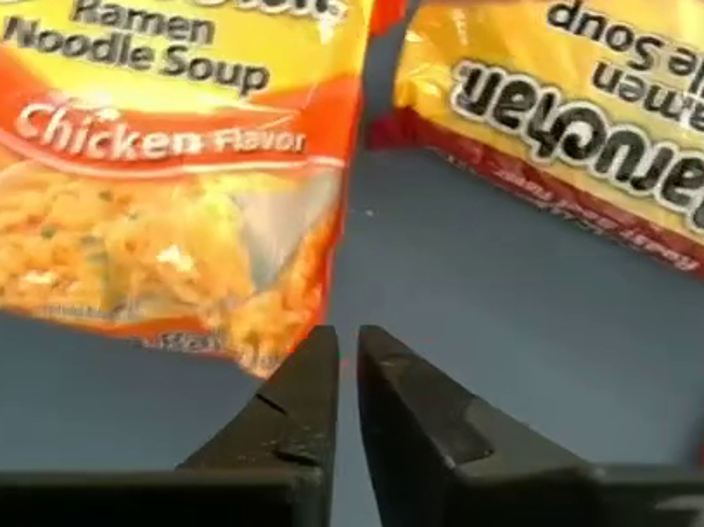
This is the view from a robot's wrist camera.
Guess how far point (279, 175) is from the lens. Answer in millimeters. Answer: roughly 138 mm
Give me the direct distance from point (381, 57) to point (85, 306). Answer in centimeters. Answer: roughly 11.0 cm
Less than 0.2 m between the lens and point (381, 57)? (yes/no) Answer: yes
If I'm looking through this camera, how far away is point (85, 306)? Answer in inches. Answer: roughly 5.4 in
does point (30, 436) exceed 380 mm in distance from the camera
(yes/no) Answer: no
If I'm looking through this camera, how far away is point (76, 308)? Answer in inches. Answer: roughly 5.4 in
